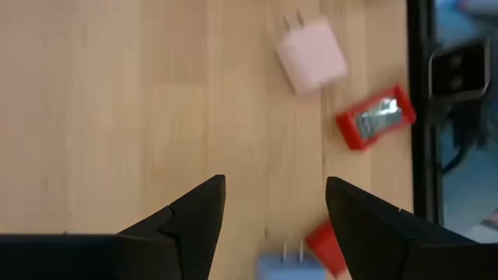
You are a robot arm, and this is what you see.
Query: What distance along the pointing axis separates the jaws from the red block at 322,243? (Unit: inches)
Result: 2.2 in
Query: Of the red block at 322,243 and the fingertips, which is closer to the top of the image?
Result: the fingertips
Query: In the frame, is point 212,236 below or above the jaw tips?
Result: below
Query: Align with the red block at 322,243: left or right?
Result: right
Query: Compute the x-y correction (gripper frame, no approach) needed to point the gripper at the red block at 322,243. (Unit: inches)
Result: right: 1.7 in, then down: 3.2 in
